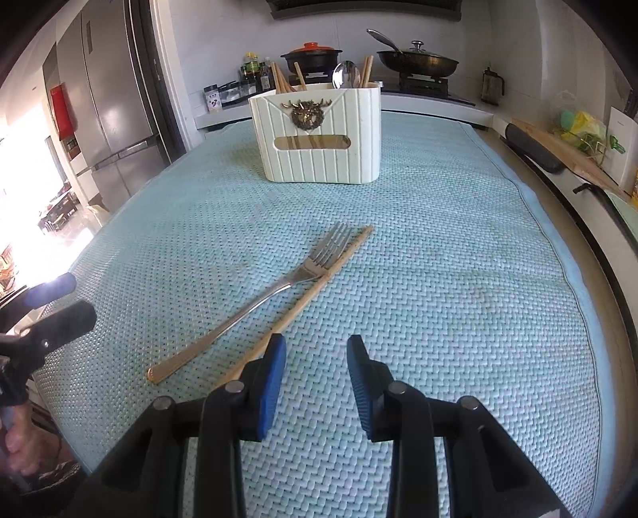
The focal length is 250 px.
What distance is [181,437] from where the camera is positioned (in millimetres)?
57

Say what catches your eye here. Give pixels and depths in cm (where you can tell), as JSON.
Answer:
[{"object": "single wooden chopstick", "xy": [307, 297], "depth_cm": 18.0}, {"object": "cream ribbed utensil holder", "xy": [319, 135], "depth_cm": 25.0}, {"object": "lidded pan", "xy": [417, 59]}, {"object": "spoon", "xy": [345, 75], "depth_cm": 26.1}, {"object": "woven teal mat", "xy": [458, 279], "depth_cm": 17.8}, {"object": "red lid", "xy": [311, 46]}]

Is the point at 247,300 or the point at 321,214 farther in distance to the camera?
the point at 321,214

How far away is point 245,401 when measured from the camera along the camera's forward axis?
0.070 meters

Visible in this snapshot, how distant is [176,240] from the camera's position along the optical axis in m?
0.261

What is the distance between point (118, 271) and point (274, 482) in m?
0.294

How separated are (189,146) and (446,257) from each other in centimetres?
92.1

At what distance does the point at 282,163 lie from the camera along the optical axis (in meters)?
0.292

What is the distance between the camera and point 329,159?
0.271 meters

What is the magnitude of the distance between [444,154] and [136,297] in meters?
0.498

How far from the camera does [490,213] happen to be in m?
0.233

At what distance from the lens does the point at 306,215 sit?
0.816 feet

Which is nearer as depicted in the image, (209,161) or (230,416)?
(230,416)

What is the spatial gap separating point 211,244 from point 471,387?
0.266 meters

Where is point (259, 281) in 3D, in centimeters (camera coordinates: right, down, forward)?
(-4.5, 0.5, 19.7)

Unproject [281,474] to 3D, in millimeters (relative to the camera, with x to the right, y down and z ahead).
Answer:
(-19, 111, 103)

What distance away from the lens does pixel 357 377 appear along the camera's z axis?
0.311 ft

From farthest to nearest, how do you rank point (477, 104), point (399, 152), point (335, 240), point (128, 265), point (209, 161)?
point (477, 104) → point (209, 161) → point (399, 152) → point (128, 265) → point (335, 240)
